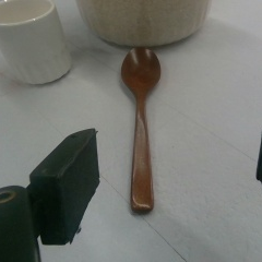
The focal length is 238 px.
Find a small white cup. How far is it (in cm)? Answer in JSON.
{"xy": [28, 37], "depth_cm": 21.0}
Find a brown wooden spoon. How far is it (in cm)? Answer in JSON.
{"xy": [141, 121], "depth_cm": 20.8}
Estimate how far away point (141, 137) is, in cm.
19.8
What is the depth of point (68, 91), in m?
0.246
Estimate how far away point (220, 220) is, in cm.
15.9
